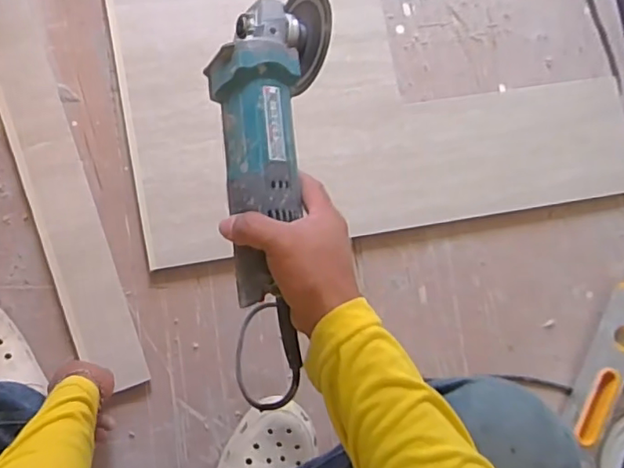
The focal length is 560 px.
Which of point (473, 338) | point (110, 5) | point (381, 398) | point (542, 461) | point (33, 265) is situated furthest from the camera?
point (473, 338)

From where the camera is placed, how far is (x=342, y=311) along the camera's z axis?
40.8cm

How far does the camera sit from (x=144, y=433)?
704mm

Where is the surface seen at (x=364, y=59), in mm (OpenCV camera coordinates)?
(68, -251, 861)

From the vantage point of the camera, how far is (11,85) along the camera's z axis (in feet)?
2.305

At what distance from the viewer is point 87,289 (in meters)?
0.686

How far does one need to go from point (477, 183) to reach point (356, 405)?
577 mm

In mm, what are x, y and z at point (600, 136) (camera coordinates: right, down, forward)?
(418, -143, 969)

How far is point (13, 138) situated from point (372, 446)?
1.960ft

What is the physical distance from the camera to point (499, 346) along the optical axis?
2.895 ft

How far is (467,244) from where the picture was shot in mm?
890

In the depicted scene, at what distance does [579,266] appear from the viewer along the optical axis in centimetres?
93.6

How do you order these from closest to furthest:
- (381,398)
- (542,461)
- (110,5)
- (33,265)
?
(381,398)
(542,461)
(33,265)
(110,5)

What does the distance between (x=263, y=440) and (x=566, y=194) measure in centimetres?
58.3

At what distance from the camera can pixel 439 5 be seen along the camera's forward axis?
945mm

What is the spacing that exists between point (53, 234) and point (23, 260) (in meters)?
0.055

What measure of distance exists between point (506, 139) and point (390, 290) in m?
0.285

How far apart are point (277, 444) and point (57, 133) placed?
0.504 meters

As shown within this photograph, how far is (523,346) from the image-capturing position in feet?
2.929

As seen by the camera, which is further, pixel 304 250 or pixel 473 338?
pixel 473 338

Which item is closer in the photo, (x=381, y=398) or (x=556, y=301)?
(x=381, y=398)

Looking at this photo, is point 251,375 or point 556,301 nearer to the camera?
point 251,375

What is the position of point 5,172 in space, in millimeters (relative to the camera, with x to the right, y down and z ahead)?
(-410, -84, 688)
